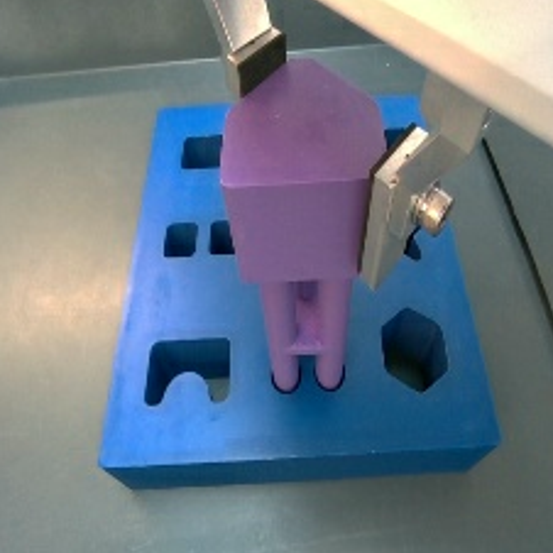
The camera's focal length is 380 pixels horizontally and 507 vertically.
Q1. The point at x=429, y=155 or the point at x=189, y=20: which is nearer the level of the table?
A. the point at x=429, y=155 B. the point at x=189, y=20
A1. B

